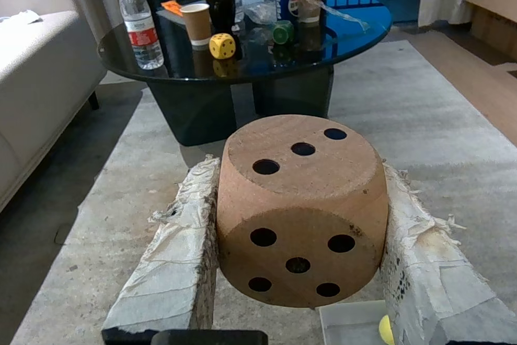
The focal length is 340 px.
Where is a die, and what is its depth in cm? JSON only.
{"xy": [221, 42], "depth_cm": 83.8}
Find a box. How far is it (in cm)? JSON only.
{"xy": [509, 21], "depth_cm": 166.8}
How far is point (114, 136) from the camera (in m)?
1.472
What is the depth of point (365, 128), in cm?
134.8
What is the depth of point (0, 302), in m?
0.895
